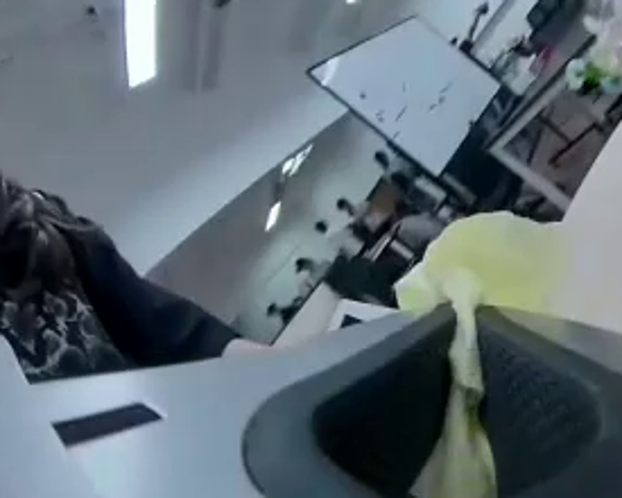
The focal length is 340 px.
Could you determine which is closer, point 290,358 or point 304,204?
point 290,358

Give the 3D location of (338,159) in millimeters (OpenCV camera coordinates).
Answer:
(354, -1284, 5040)

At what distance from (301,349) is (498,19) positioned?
499.4 centimetres

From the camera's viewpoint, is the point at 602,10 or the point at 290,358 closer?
the point at 290,358

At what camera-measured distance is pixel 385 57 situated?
197.9cm

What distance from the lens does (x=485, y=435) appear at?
104 mm

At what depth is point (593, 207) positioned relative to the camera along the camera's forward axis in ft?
1.160

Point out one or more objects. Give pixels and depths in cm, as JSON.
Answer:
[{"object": "pale yellow cloth", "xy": [460, 399], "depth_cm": 10.5}]

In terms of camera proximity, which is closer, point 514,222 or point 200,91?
point 514,222

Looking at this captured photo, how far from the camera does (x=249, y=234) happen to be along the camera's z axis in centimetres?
524.3

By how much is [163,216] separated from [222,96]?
164.7cm

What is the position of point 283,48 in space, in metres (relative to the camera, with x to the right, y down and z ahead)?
(-0.574, -2.776, 4.595)

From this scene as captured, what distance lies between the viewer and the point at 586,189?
39.4cm

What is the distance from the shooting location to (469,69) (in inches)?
84.36

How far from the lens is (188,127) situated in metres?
4.222

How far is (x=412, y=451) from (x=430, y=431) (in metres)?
0.010

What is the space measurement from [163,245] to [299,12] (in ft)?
10.852

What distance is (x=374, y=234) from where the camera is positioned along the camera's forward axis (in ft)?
13.172
